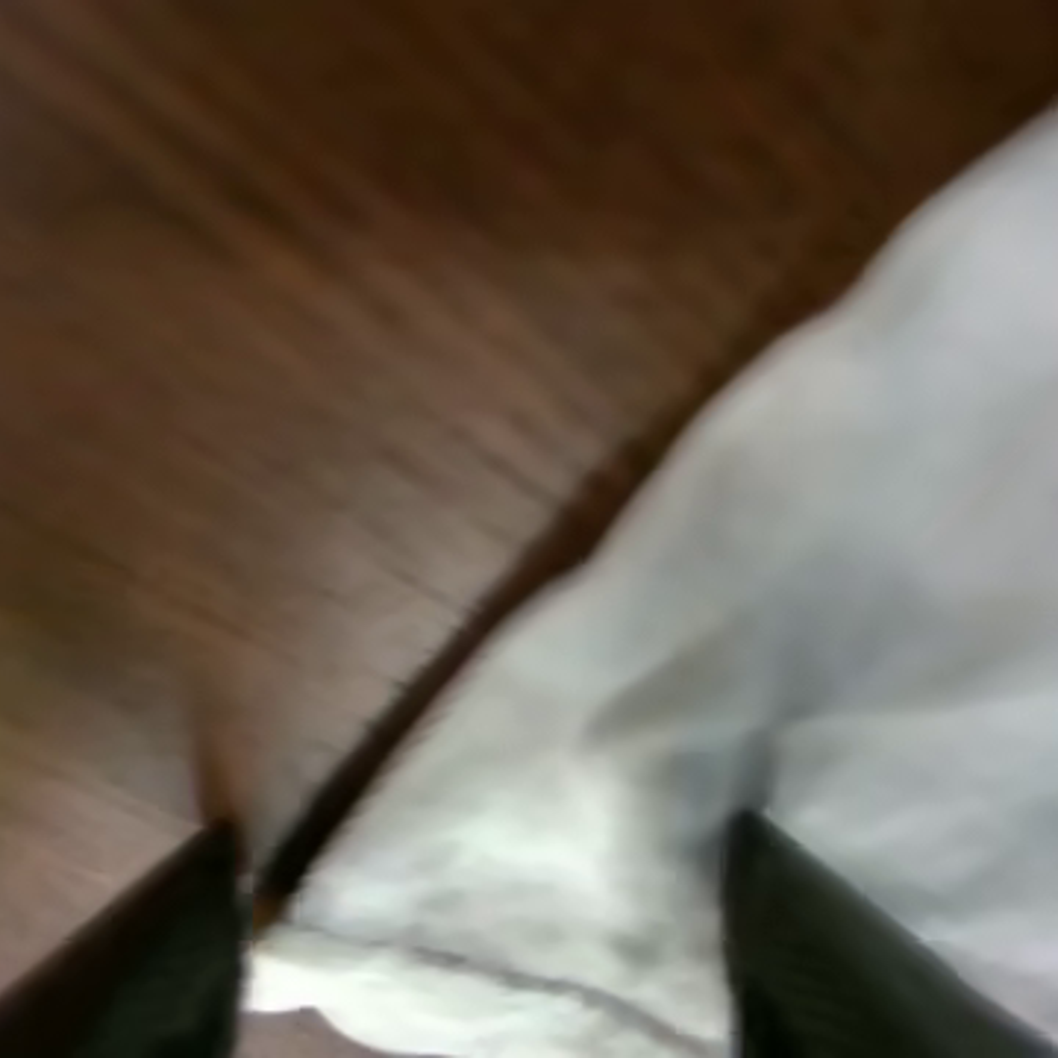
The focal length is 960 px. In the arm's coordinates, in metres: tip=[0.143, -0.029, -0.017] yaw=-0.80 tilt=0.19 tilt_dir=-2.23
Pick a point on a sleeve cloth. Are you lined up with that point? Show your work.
Sleeve cloth: at (518, 886)
Going straight down, the gripper lands at: (472, 865)
Error right in the image ≈ 0.005 m
Error up in the image ≈ -0.003 m
Image right, in the arm's axes = (cos(yaw), sin(yaw)) = (cos(-0.80), sin(-0.80)) = (0.697, -0.717)
Image up, in the arm's axes = (-sin(yaw), cos(yaw)) = (0.717, 0.697)
Move = error right × image right + error up × image up = 0.005 × (0.697, -0.717) + (-0.003) × (0.717, 0.697) = (0.001, -0.006) m
Target = tip + move = (0.143, -0.029) + (0.001, -0.006) = (0.144, -0.035) m
Length of the move = √(0.001² + (-0.006)²) = 0.006 m
Lined up (within 0.02 m)? 0.006 < 0.02, so yes
